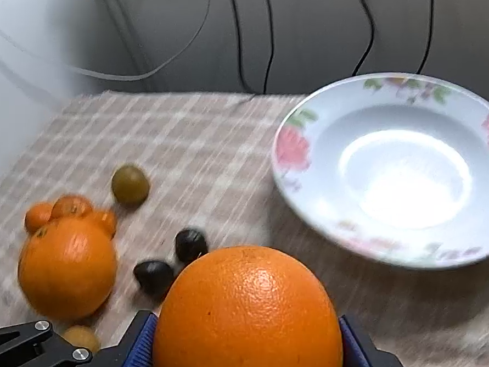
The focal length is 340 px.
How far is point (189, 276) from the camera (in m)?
0.104
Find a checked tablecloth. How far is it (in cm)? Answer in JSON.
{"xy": [487, 353], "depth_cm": 13.3}
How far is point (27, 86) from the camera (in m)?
0.392
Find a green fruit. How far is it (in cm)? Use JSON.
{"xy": [130, 185], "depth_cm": 25.4}
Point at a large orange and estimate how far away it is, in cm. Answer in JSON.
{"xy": [246, 353], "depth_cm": 8.3}
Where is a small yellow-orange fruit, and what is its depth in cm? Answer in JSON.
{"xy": [81, 337], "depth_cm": 17.6}
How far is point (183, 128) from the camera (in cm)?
31.6
